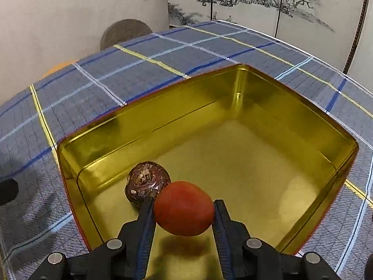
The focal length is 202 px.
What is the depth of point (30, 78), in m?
1.122
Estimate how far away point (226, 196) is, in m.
0.171
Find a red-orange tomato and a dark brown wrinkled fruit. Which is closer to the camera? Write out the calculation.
Red-orange tomato: pixel (184, 208), depth ≈ 10.0 cm
Dark brown wrinkled fruit: pixel (146, 182), depth ≈ 15.2 cm
Comparison: 10.0 < 15.2
Answer: red-orange tomato
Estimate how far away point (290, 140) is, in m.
0.209
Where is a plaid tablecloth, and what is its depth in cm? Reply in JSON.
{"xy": [119, 82], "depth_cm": 29.9}
